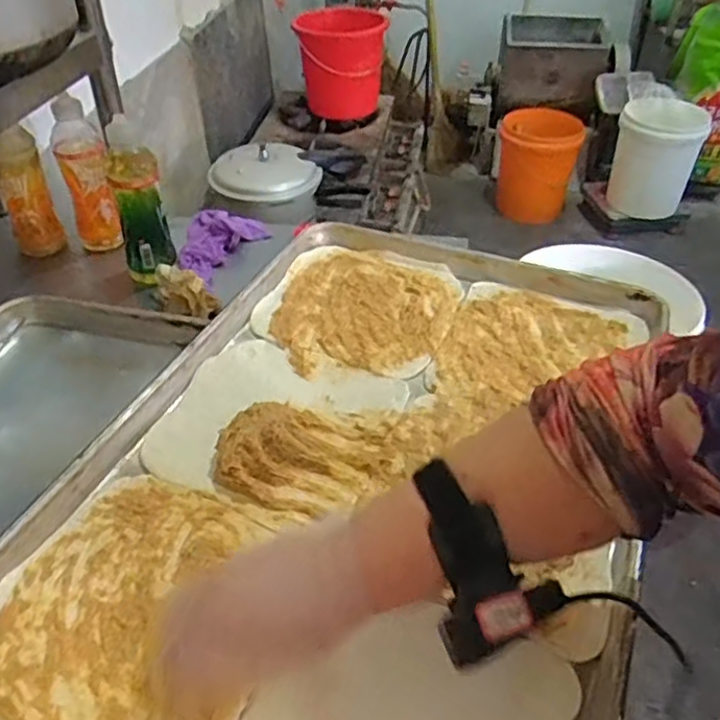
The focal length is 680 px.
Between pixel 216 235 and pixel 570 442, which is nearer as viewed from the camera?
pixel 570 442

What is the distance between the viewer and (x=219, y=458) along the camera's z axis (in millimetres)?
524

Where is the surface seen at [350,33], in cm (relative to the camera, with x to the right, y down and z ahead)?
(-3.3, -109.7, 227.7)

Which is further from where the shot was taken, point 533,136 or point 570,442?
point 533,136

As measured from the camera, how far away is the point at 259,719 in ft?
1.277

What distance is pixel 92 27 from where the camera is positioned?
908 mm

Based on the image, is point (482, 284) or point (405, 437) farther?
point (482, 284)

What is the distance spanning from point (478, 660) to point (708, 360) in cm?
19.7

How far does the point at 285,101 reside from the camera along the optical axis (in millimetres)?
2607

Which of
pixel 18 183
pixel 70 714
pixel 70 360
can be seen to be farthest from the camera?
pixel 18 183

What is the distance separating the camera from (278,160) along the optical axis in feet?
5.764

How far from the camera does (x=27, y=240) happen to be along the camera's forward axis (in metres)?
1.009

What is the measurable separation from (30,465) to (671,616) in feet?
4.685

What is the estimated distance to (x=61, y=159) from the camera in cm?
95.5

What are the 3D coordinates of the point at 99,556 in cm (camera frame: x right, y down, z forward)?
(-18.5, 14.0, 48.2)

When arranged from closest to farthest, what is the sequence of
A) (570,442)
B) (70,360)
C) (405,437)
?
(570,442) < (405,437) < (70,360)

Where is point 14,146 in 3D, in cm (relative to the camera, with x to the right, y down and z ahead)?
(-47.3, -29.2, 92.7)

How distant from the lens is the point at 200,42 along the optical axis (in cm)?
198.5

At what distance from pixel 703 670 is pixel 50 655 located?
1336mm

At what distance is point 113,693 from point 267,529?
0.465 feet

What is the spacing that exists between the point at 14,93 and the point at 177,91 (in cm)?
106.5

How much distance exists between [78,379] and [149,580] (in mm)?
276

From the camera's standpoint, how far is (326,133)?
2.486m
